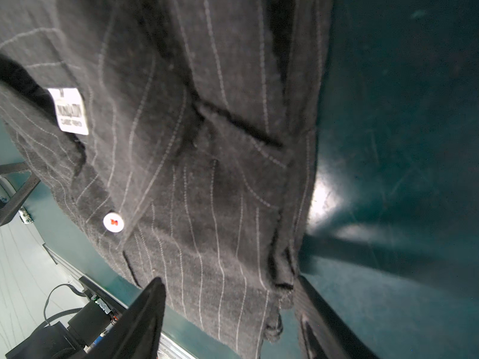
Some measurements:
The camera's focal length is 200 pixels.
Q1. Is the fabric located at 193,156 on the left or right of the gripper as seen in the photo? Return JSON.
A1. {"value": "left"}

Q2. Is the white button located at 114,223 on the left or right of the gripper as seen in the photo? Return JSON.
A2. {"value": "left"}

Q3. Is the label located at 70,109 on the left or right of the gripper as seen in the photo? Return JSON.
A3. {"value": "left"}

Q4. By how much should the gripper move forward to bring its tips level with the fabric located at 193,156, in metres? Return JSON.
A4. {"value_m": 0.017}

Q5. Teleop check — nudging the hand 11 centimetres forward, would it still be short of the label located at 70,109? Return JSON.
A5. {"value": false}

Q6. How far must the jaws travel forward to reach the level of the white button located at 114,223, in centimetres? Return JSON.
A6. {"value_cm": 4.1}

